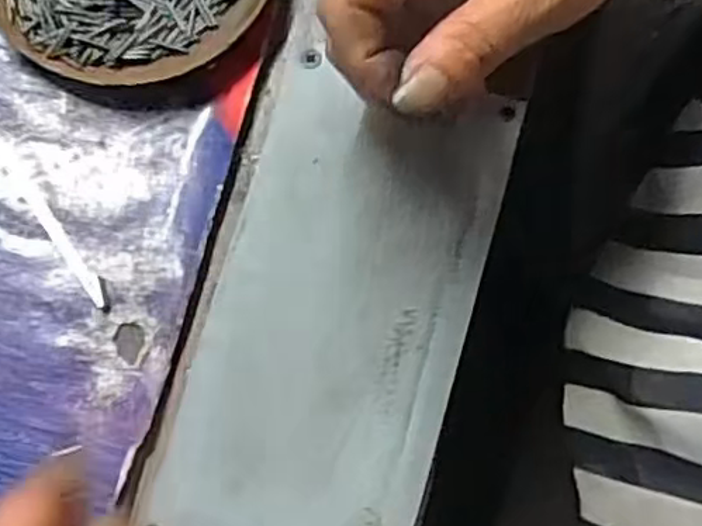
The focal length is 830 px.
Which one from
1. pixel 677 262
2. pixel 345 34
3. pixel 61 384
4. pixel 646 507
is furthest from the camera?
pixel 677 262

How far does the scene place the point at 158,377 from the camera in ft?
0.986

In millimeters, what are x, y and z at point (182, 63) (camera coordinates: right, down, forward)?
(-65, -77, 317)

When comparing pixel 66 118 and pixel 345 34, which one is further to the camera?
pixel 66 118

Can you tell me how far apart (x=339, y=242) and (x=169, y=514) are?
0.383ft

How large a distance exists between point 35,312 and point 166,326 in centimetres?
5.1

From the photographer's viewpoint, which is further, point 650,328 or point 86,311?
point 650,328

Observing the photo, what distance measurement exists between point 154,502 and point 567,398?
0.199 m

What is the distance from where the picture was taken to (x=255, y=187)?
317mm

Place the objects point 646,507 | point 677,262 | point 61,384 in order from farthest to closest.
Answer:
point 677,262
point 646,507
point 61,384

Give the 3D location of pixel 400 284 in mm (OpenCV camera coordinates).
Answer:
(18, 8, 312)

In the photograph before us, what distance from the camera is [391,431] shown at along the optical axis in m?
0.299

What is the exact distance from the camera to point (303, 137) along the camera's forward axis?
32.2 cm

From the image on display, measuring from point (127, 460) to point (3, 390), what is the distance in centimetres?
5.5

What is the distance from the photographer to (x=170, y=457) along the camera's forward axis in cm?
29.3

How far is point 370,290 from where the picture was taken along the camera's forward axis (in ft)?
1.020

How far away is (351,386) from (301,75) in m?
0.124

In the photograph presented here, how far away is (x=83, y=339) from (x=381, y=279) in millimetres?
115

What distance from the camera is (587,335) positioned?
1.278 ft

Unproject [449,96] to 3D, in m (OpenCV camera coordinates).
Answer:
(0.030, -0.051, 0.258)

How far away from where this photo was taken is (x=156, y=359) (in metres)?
0.303

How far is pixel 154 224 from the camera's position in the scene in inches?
12.42
